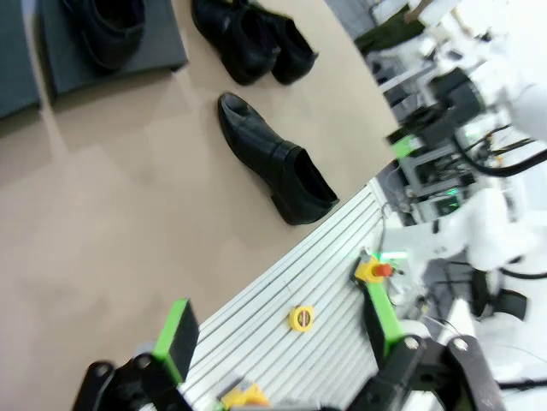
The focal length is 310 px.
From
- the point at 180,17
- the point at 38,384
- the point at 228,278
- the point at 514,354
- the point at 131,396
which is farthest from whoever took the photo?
the point at 514,354

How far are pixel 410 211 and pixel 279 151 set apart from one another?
2509mm

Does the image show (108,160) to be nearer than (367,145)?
Yes

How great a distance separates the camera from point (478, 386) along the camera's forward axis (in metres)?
0.066

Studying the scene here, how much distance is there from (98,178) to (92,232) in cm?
7.6

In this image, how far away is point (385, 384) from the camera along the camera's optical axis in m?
0.075

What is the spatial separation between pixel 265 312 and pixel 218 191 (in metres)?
0.309

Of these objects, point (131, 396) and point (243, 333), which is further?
point (243, 333)

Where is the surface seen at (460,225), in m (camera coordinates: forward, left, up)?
(0.746, -0.507, -0.041)

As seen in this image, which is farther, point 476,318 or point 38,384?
point 476,318

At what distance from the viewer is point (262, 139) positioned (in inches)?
19.66

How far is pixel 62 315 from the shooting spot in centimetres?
31.1

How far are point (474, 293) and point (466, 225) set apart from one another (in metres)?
2.351

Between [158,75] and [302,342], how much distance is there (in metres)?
0.646

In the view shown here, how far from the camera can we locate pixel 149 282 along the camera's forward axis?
395mm

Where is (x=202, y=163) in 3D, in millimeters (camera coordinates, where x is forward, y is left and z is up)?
(487, 118, 75)

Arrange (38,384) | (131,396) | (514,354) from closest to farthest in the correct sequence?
(131,396)
(38,384)
(514,354)

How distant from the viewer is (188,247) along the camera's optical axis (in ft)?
1.453

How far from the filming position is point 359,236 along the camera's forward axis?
2.947 ft

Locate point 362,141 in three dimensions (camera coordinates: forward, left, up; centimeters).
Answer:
(78.9, -23.3, 18.3)

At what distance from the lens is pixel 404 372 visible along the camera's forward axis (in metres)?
0.079

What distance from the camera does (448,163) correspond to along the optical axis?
2511mm

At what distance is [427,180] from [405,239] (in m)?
2.114
